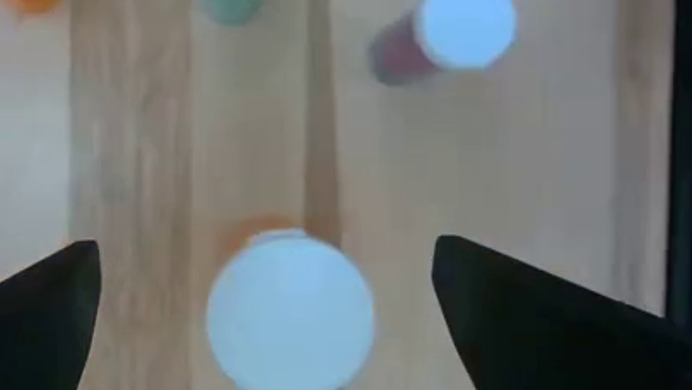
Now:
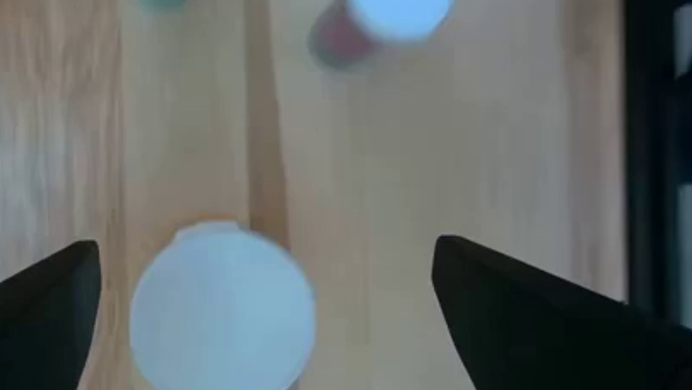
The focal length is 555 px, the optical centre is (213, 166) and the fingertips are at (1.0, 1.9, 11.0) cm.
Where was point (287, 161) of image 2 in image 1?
[343, 169]
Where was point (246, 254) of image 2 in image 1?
[308, 255]
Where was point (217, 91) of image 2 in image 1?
[279, 101]
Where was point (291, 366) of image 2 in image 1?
[353, 361]
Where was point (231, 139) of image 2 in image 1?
[291, 146]
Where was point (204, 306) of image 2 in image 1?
[276, 303]
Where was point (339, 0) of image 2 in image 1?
[403, 23]
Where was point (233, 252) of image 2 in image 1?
[297, 253]
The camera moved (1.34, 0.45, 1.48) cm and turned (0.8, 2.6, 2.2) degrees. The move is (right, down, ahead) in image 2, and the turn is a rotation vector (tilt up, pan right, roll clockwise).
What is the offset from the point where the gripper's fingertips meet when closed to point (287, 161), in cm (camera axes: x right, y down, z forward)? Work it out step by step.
In image 1: (343, 169)
Lens distortion: small
Corrected for the turn = (343, 169) rotated by (-0.8, -2.6, -2.2) degrees = (317, 172)
Shift in x = 317 - 287 = 30 px
Pixels from centre = 317 - 213 = 104 px
Depth = (focal length × move right - pixels from centre × move ahead) / shift = (555 × 1.34 - 104 × 1.48) / 30 = (743.7 - 153.92) / 30 = 589.78 / 30 = 19.7 cm
Right of the camera = (x - centre x) × depth / focal length = (287 - 213) × 19.7 / 555 = 2.6 cm
Down from the camera = (y - centre y) × depth / focal length = (161 - 166) × 19.7 / 555 = -0.2 cm
From the fingertips = (right, down, depth) - fingertips = (2.6, -0.2, 19.7) - (1.0, 1.9, 11.0) = (1.6, -2.1, 8.7) cm
Between the fingers? no
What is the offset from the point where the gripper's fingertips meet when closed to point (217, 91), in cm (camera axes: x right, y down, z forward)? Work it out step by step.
In image 1: (279, 101)
Lens distortion: small
Corrected for the turn = (279, 101) rotated by (-0.8, -2.6, -2.2) degrees = (251, 107)
Shift in x = 251 - 217 = 34 px
Pixels from centre = 251 - 213 = 38 px
Depth = (focal length × move right - pixels from centre × move ahead) / shift = (555 × 1.34 - 38 × 1.48) / 34 = (743.7 - 56.24) / 34 = 687.46 / 34 = 20.2 cm
Right of the camera = (x - centre x) × depth / focal length = (217 - 213) × 20.2 / 555 = 0.1 cm
Down from the camera = (y - centre y) × depth / focal length = (91 - 166) × 20.2 / 555 = -2.7 cm
From the fingertips = (right, down, depth) - fingertips = (0.1, -2.7, 20.2) - (1.0, 1.9, 11.0) = (-0.9, -4.6, 9.2) cm
Between the fingers? no
